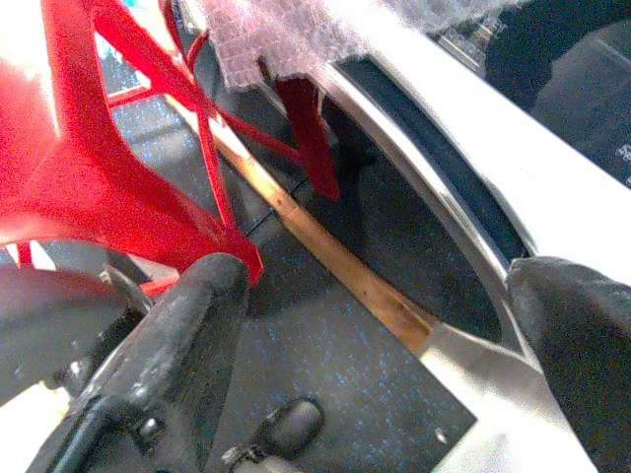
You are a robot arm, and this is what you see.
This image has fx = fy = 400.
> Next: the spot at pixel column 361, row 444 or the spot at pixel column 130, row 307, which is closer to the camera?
the spot at pixel column 130, row 307
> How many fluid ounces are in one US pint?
There are 16 US fluid ounces in one US pint.
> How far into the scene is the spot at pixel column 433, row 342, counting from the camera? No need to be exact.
801mm
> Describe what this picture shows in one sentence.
A tilted close-up shows black gripper fingers above a dark speckled floor, with red plastic furniture on the left, a brown strip running diagonally across the floor, and a white and silver curved structure on the right.
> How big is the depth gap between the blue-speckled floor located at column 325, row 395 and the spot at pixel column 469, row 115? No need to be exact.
473mm
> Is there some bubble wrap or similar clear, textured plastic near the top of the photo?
Yes, a sheet of clear, textured plastic that looks like bubble wrap is near the top.
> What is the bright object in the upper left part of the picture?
It looks like a red plastic chair.
